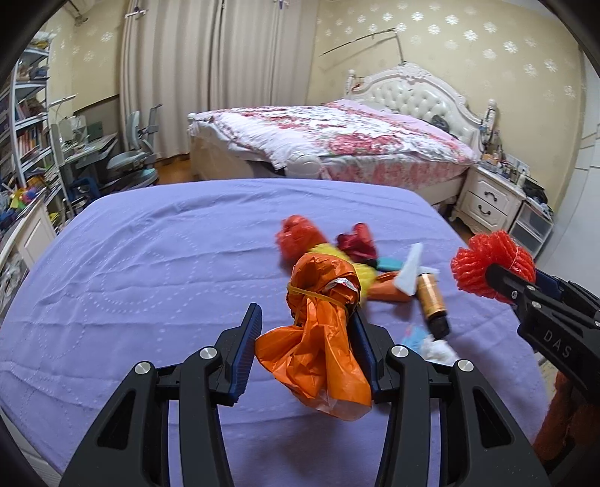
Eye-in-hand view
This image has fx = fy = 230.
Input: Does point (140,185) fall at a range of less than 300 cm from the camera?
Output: yep
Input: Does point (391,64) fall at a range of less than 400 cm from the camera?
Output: yep
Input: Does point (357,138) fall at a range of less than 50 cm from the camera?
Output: nope
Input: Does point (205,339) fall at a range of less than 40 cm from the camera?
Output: yep
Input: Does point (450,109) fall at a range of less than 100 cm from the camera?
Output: nope
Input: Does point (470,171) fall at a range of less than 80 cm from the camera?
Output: nope
